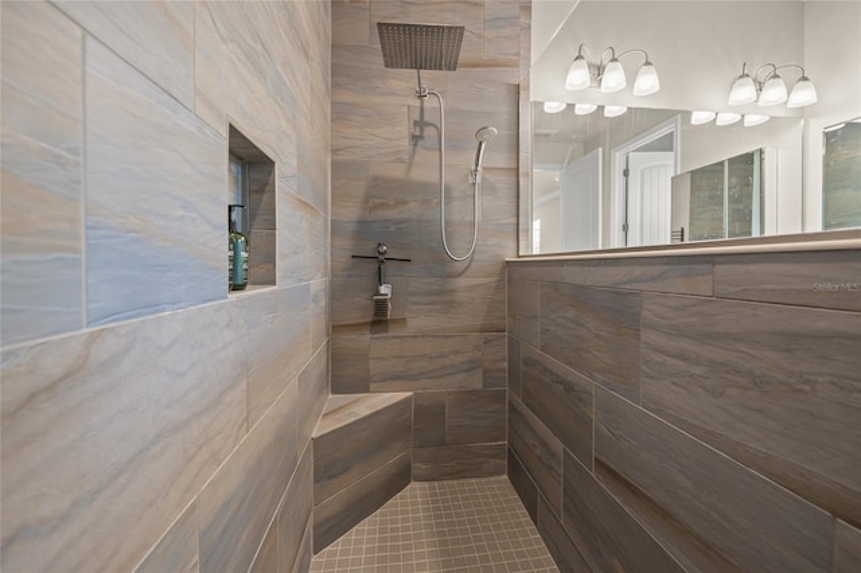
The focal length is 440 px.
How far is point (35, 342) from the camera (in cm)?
46.4
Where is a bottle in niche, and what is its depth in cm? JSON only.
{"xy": [237, 248], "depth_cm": 91.2}
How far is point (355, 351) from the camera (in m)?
1.850
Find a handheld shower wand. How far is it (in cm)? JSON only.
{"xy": [479, 152], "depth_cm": 184.2}
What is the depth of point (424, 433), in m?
1.843
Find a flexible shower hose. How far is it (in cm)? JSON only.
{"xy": [443, 191], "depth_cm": 185.5}
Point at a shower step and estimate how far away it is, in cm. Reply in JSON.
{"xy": [358, 459], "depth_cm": 154.9}
